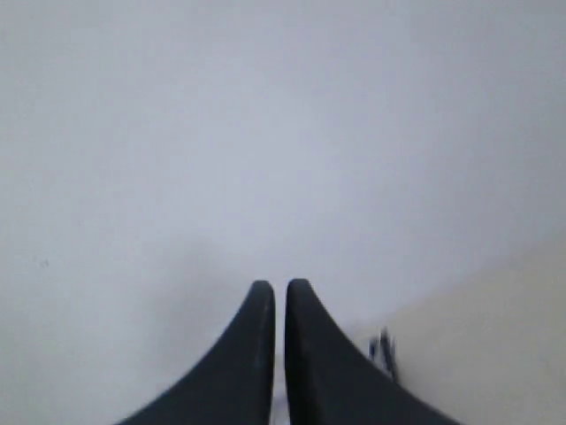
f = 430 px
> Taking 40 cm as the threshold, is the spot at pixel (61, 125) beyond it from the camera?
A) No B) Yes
B) Yes
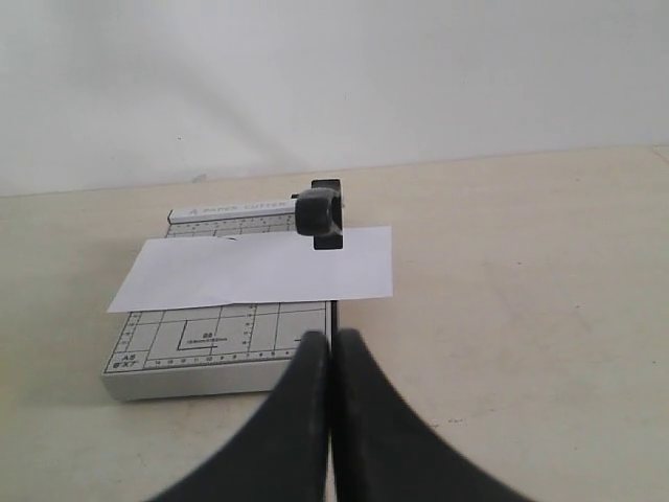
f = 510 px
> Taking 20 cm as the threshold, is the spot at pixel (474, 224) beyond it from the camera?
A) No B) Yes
B) Yes
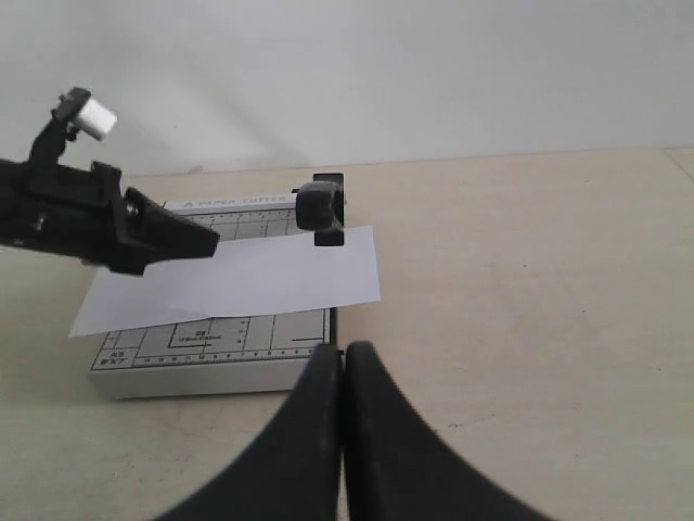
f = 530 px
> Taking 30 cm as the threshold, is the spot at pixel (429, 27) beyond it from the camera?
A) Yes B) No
A) Yes
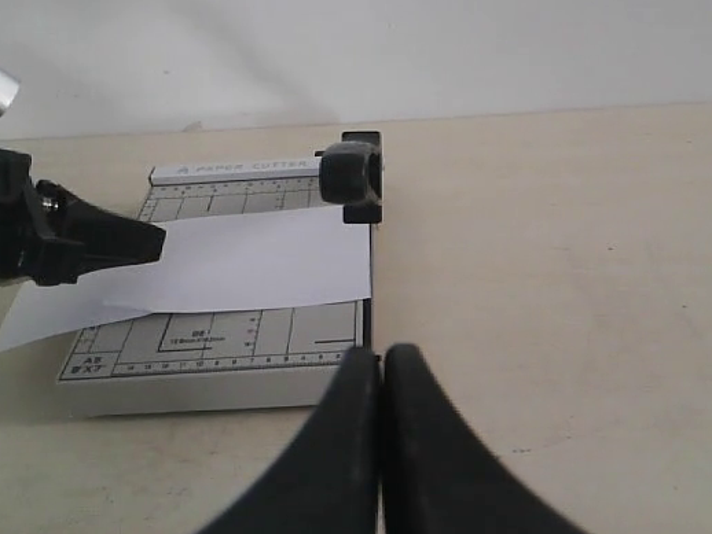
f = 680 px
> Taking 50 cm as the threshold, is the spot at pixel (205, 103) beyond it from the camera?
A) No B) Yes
B) Yes
